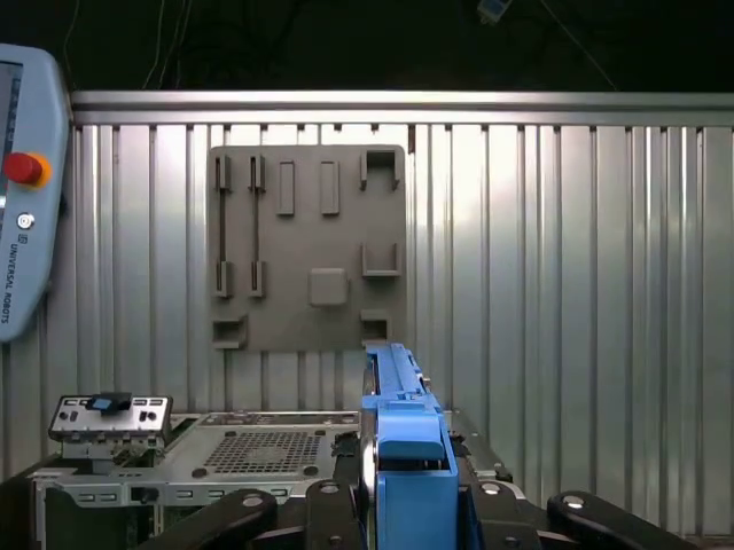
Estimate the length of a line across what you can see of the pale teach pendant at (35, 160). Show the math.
Actual span ≈ 26.0 cm
Opposite edges: (35, 48), (35, 311)
Apparent span = 311 - 48 = 263 px
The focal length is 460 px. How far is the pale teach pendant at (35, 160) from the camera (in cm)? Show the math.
Depth = focal length * actual span / apparent span = 460 * 26.0 / 263 = 45.5 cm
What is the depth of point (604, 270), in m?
0.491
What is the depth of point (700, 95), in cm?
49.3
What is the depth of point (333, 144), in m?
0.478
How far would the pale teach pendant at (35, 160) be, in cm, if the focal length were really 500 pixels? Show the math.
Depth = focal length * actual span / apparent span = 500 * 26.0 / 263 = 49.4 cm
